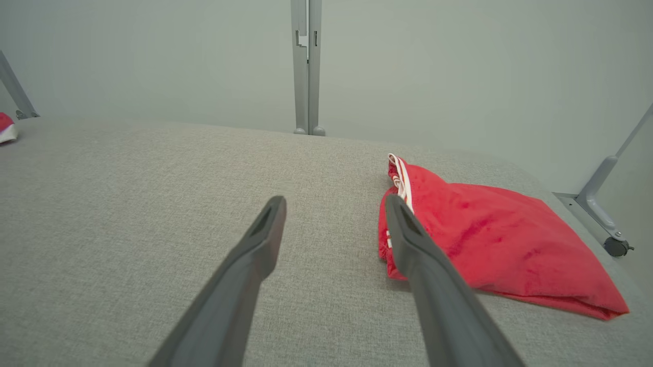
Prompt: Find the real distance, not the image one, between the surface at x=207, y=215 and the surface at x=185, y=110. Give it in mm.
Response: roughly 649 millimetres

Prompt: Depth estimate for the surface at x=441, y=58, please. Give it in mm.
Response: I'd estimate 636 millimetres.

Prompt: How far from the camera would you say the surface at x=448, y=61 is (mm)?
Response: Its depth is about 638 millimetres.

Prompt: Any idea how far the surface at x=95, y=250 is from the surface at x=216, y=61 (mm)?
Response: I get 609 millimetres.

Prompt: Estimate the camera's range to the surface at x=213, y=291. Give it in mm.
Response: About 61 millimetres from the camera.

